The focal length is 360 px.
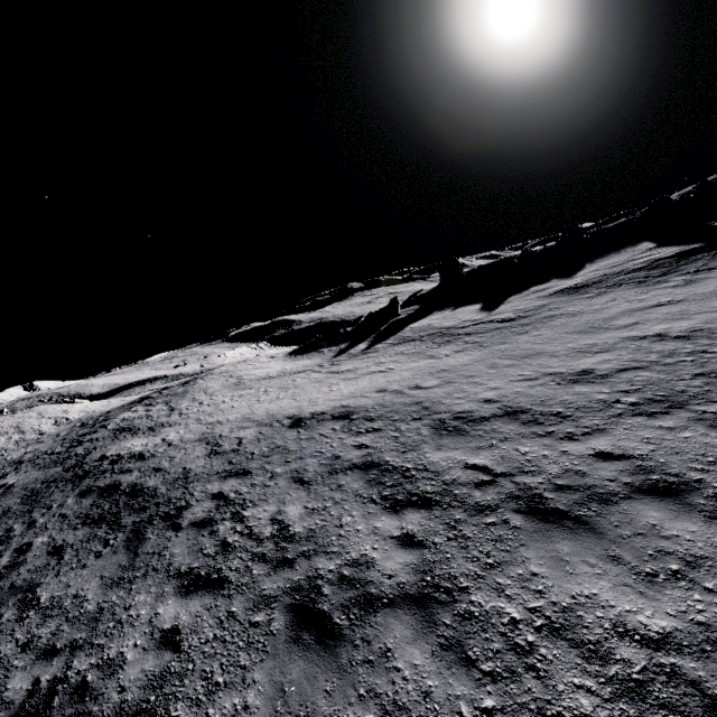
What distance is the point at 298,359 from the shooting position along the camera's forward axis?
31.6m

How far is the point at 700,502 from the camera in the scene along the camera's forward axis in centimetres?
525

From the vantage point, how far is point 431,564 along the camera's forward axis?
5.67m

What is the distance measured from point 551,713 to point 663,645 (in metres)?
1.40

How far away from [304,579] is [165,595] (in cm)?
280

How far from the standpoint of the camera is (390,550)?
6176 mm

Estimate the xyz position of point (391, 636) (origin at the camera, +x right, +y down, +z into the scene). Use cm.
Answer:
(44, 370, 476)

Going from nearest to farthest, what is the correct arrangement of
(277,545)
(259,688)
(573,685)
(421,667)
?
(573,685), (421,667), (259,688), (277,545)

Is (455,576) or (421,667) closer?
(421,667)

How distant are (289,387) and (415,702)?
17.3 meters

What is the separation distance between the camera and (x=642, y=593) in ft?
14.2

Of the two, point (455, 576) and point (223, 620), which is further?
point (223, 620)

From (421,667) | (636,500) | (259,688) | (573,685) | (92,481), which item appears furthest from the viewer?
(92,481)

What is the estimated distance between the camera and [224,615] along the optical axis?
5887 millimetres

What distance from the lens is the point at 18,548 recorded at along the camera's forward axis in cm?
977

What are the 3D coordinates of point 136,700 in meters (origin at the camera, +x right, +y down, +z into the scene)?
(-3.06, 4.70, 4.93)

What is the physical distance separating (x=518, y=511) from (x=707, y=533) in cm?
238

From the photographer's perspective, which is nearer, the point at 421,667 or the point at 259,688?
the point at 421,667

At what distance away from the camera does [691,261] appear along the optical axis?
20406 mm

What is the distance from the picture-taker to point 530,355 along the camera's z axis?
1435 centimetres

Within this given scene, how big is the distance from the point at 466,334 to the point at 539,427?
1429cm

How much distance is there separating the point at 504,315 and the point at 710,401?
17379 mm

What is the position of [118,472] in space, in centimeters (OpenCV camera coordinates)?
(-891, 422, 1329)
